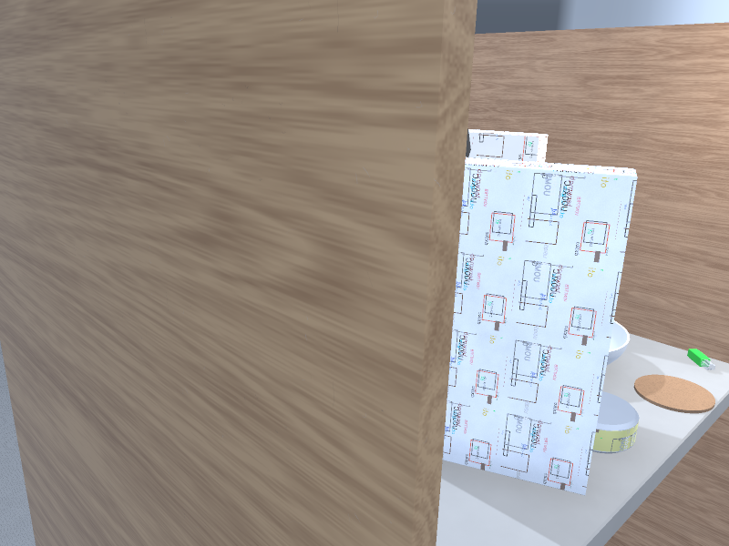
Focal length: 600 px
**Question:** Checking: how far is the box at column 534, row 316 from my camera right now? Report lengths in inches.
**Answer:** 21.3

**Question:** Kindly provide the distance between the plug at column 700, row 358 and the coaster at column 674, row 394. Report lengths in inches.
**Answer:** 4.8

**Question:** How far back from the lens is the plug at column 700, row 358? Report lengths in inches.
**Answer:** 33.2

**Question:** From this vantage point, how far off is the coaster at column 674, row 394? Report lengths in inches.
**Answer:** 29.8

